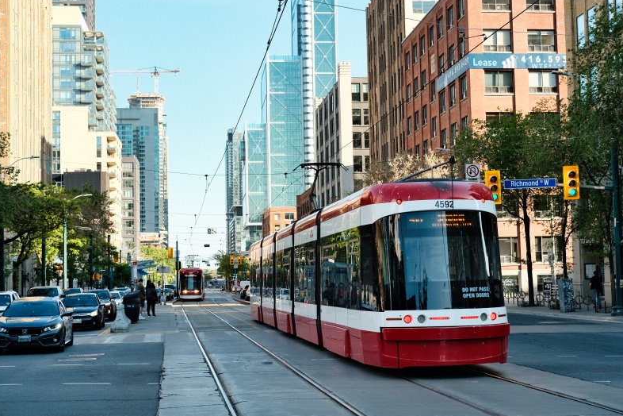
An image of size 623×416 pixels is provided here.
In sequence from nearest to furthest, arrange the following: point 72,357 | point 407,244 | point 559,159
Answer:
point 407,244
point 72,357
point 559,159

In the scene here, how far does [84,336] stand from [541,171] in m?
21.4

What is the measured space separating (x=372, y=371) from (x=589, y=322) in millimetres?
18568

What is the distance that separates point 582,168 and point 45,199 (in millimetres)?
30847

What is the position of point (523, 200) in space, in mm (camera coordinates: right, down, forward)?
(10747, -381, 44136)

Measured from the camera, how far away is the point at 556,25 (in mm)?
65398

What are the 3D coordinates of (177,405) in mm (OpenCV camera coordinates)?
(-1796, 2634, 11653)

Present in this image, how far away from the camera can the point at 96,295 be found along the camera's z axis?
1355 inches

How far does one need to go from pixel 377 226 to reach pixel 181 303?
67.1 m

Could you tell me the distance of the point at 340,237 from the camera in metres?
17.2

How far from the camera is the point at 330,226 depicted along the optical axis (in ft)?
60.3

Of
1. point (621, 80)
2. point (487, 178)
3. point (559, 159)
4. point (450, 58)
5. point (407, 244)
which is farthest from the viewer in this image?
point (450, 58)

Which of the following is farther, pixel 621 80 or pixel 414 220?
pixel 621 80

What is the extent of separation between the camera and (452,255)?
14082 mm

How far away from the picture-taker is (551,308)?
43449mm

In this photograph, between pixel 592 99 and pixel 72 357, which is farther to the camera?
pixel 592 99

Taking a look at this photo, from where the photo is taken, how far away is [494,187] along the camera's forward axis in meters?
32.0

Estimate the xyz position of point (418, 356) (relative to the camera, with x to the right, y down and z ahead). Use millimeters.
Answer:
(1685, 2348, 13764)

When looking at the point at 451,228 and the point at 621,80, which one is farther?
the point at 621,80

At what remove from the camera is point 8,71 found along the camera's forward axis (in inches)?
2940

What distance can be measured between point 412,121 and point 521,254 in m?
18.3

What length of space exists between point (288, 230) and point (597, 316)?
1585 cm

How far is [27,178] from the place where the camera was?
79.2 m
